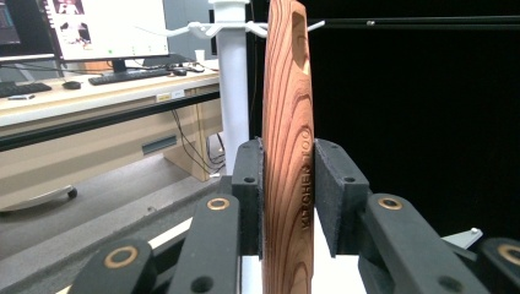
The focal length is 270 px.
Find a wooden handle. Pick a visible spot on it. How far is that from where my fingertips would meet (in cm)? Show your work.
Where the fingertips would meet: pixel (282, 164), depth ≈ 11.4 cm
Wooden handle: pixel (287, 131), depth ≈ 9.8 cm
Forward = object depth - fingertip depth = 9.8 - 11.4 = -1.6 cm
Right of the fingertips ≈ 0.0 cm
Down from the fingertips ≈ -1.3 cm
Straight-line distance = √(forward² + right² + down²) = √((-1.6)² + 0.0² + (-1.3)²) = 2.1 cm
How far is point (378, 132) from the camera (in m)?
1.216
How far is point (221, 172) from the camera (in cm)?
215.8
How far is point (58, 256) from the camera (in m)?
1.418
